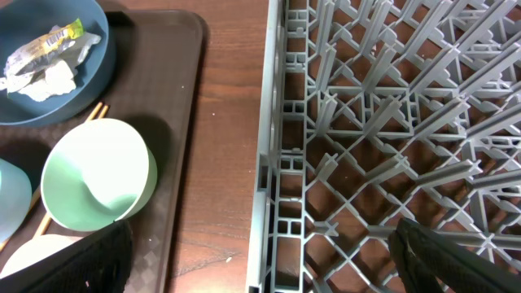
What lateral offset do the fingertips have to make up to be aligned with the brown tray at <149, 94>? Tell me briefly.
My estimate is 14.9cm to the left.
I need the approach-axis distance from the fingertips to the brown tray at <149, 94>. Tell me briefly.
Looks like 27.9cm.
